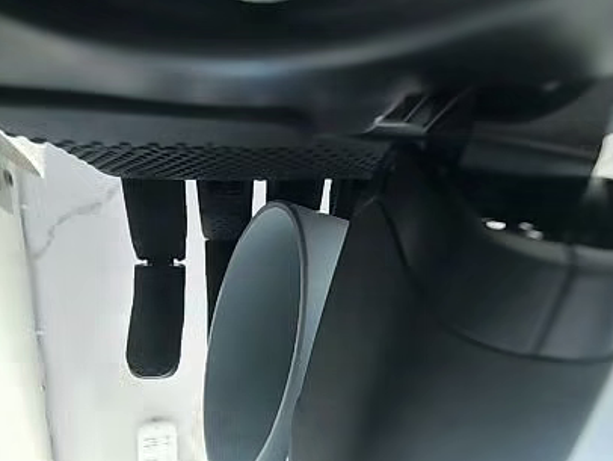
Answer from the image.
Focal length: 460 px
How far from the camera would you say the spot at pixel (x=234, y=139) is? Give it in centimeters. Roughly is fine. Number only.
7
What's the depth of the spot at pixel (x=364, y=56) in this frame? Give it in centimeters. Roughly is fine. Number only.
5
Is the camera more than 10 centimeters away from the spot at pixel (x=518, y=407)?
No.
How far is the spot at pixel (x=366, y=266) from me, looking through this camera? Give it in centimeters. Roughly is fine. Number only.
7
How far away from the viewer does the spot at pixel (x=334, y=135) sit? Give it in centimeters. Roughly is fine. Number only.
7
What is the depth value of the spot at pixel (x=557, y=448)? Give it in centimeters. Roughly is fine. Number only.
6
Where along the depth axis is the spot at pixel (x=237, y=136), counting from the camera? Give it in centimeters. Roughly is fine. Number only.
6
